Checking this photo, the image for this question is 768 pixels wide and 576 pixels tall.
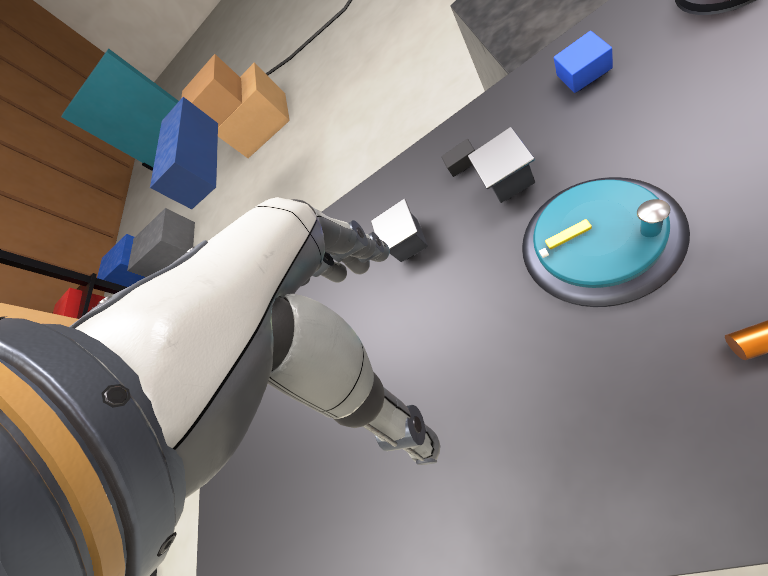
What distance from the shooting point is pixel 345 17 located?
119.56 inches

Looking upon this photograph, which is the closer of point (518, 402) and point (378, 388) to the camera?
point (378, 388)

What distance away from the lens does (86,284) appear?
2486mm

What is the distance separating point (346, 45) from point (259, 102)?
0.876m

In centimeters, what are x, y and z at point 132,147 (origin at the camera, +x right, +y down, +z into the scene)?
(-280.2, -156.5, 379.2)

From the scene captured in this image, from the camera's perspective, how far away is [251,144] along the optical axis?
10.031 ft

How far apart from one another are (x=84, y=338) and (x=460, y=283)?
523 mm

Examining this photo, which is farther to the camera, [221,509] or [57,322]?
[57,322]

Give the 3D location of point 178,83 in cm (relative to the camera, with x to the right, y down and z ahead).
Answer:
(-333.3, -331.6, 552.0)

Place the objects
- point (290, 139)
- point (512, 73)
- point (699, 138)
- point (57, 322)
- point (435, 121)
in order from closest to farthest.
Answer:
point (699, 138), point (512, 73), point (435, 121), point (57, 322), point (290, 139)

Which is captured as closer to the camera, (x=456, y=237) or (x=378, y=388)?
(x=378, y=388)

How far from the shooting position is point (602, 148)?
0.501 meters

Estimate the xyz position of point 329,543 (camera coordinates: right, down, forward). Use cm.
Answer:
(-8.5, 39.7, 52.9)

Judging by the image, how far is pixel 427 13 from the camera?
236.8cm

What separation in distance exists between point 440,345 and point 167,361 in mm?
495

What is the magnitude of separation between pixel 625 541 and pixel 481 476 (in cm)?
15.4

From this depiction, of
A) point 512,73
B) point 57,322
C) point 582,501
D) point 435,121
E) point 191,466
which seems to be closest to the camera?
point 191,466

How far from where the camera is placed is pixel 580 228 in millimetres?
438

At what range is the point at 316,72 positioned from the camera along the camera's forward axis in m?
2.989

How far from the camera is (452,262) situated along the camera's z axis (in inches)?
22.70

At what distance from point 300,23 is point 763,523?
457.3 cm

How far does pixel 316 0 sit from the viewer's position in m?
3.529

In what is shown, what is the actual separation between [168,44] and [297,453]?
26.822 ft
